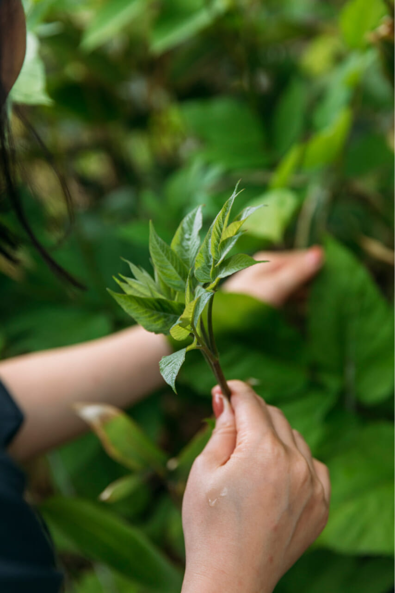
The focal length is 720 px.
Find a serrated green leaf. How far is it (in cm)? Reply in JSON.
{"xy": [221, 225], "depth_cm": 43.2}
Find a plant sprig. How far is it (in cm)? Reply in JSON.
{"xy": [186, 286], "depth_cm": 44.2}
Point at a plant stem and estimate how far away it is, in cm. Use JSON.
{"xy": [212, 351], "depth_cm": 47.3}
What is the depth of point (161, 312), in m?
0.461
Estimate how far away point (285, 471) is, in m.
0.499
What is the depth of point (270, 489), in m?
0.492
